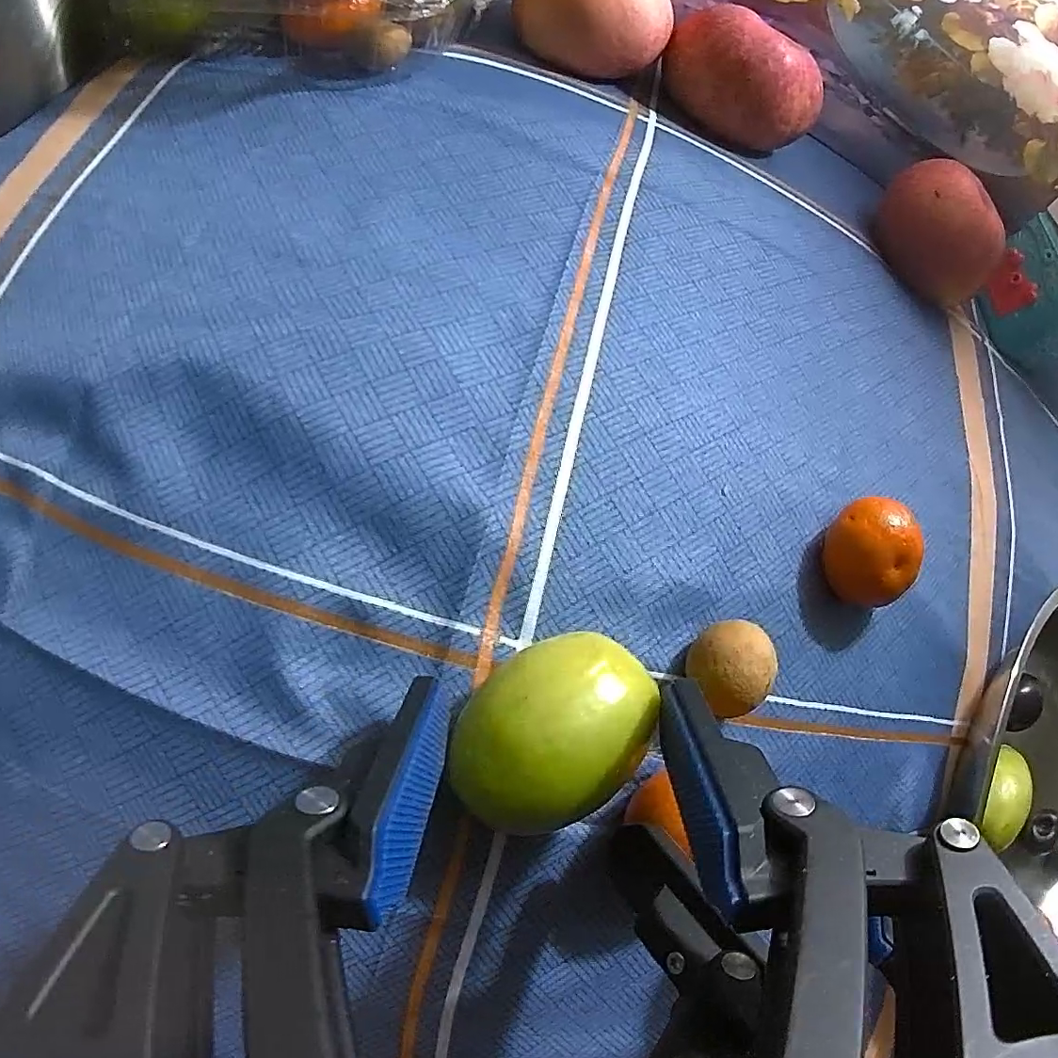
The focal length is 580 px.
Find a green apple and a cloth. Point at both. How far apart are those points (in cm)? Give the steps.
Green apple: pixel (555, 731), depth ≈ 10.9 cm
Cloth: pixel (232, 404), depth ≈ 13.3 cm
Gap across the image ≈ 11.2 cm
Depth gap = 13.3 - 10.9 = 2.4 cm
Straight-line distance = √(gap across the image² + depth gap²) = √(11.2² + 2.4²) = 11.5 cm
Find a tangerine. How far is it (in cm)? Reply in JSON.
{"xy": [874, 544], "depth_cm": 16.1}
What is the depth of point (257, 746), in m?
0.121
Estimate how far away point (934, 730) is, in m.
0.188
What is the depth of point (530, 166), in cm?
18.0
